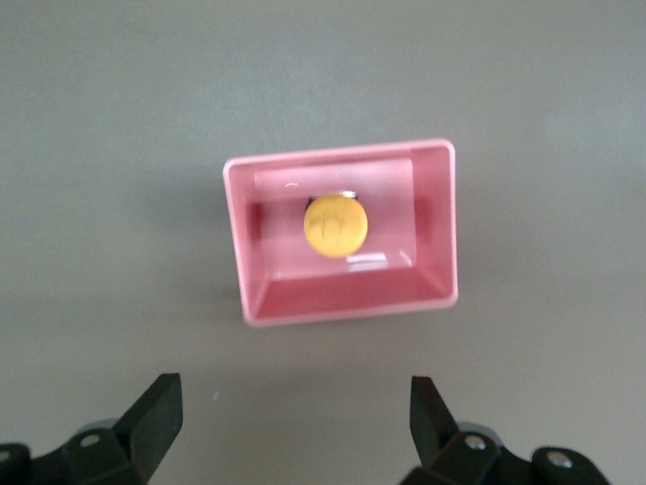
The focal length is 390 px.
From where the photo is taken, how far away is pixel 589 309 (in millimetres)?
346

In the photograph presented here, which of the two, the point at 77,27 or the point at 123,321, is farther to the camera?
the point at 123,321

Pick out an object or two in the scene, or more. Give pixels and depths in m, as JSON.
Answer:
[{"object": "yellow cap", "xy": [333, 225], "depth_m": 0.235}]

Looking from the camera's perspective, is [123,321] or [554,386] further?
[554,386]

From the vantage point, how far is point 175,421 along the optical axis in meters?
0.14

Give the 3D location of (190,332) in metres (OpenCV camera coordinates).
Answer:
(-0.115, 0.075, 0.331)

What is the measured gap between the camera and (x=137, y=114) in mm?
294

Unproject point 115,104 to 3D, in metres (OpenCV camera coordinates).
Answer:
(-0.158, -0.105, 0.292)

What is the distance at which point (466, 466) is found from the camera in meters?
0.10

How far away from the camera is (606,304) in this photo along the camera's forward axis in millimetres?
346

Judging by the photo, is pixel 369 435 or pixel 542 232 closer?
pixel 542 232

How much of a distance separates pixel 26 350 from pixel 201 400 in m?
0.15

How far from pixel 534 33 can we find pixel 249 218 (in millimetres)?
259

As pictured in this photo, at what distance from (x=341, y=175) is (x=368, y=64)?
86 millimetres

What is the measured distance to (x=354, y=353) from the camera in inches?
13.50

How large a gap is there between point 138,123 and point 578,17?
0.35 meters

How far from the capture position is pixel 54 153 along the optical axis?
0.972ft

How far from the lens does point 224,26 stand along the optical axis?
28.5 cm
